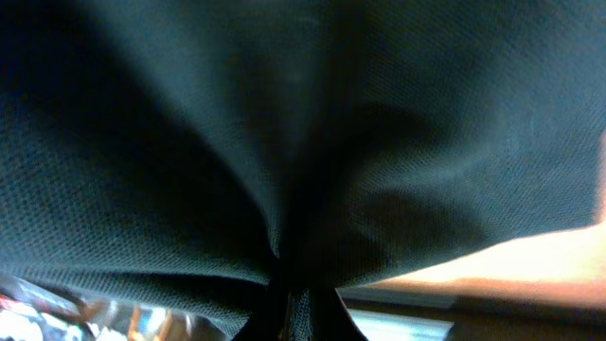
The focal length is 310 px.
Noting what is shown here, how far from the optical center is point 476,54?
91 millimetres

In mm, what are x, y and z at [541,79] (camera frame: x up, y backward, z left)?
(28, -94, -74)

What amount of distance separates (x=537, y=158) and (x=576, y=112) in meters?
0.020

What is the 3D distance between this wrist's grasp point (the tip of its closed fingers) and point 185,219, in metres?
0.042

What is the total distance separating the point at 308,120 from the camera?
0.348 feet

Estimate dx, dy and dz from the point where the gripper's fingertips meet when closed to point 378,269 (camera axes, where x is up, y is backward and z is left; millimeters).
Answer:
(-3, -22, -30)

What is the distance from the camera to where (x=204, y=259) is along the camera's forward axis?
0.332 feet

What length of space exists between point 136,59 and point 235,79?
31 mm

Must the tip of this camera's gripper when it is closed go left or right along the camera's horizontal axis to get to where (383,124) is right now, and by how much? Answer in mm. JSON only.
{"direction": "right", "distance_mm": 29}

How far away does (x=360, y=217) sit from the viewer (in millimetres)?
115

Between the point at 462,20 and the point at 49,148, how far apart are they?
0.120 meters

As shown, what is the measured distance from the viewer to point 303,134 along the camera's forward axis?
108 mm

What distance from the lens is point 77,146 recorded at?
8.6 centimetres

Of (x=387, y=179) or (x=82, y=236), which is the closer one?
(x=82, y=236)

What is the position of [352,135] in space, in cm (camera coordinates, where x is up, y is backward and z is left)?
(1.2, -11.0, -1.9)

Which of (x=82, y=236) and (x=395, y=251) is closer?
(x=82, y=236)

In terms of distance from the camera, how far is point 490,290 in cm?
14.8

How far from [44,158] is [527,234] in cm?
17.1

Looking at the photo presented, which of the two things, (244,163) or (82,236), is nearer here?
(82,236)

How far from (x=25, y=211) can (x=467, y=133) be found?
0.135 metres

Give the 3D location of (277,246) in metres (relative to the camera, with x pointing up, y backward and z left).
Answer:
(-0.028, -0.113, 0.008)

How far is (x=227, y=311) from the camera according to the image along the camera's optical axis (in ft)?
0.347

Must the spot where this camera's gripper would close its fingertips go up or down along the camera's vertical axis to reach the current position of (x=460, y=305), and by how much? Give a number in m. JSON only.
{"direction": "down", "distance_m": 0.028}

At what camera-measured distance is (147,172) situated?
0.316ft
